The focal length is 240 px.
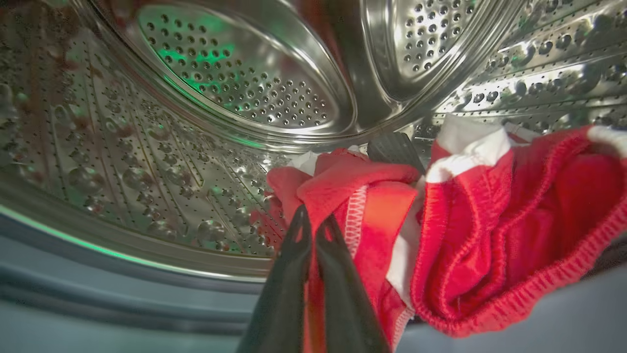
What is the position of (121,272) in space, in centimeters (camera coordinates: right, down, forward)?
(-10.5, 5.4, 12.4)

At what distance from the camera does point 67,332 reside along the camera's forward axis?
9.3 centimetres

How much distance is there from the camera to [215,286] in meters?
0.153

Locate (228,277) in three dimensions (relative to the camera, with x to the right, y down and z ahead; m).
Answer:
(-0.059, 0.073, 0.163)

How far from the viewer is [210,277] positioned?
0.156 metres

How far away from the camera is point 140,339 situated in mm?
111

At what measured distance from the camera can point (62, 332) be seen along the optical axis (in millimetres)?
92

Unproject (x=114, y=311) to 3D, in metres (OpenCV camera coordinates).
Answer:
(-0.098, 0.068, 0.111)

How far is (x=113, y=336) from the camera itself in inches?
4.13

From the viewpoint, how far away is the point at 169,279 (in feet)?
0.460

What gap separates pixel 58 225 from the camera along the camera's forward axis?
0.115 meters

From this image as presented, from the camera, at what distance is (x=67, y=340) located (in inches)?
3.61
